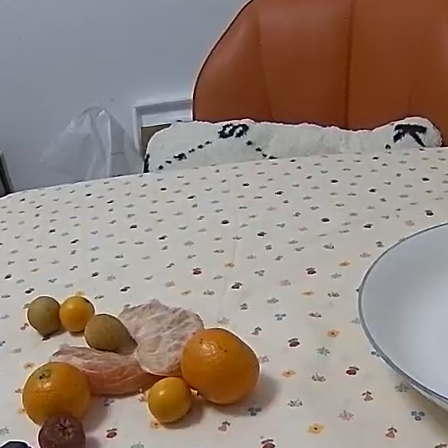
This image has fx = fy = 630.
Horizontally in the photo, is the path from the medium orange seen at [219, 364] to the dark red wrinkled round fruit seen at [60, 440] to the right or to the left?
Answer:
left
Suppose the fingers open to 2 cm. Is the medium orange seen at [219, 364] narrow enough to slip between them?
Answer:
no
